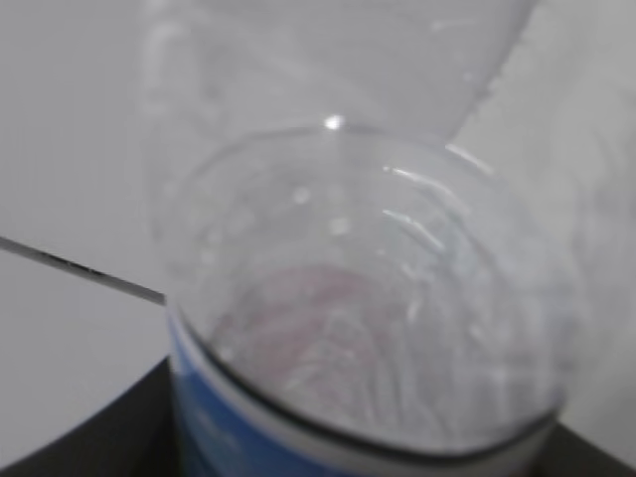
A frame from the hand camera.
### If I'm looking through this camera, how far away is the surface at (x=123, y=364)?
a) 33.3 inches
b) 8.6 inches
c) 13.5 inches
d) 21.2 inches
c

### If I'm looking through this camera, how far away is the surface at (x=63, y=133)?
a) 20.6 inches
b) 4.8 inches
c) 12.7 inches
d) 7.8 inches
c

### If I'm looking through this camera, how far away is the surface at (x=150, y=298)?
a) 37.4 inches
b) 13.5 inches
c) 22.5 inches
b

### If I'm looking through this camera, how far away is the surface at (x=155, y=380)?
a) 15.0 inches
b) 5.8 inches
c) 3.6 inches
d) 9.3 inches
c

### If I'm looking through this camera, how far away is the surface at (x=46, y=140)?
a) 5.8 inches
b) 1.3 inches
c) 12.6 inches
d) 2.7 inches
c

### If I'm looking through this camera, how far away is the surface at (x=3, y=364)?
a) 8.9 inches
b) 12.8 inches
b

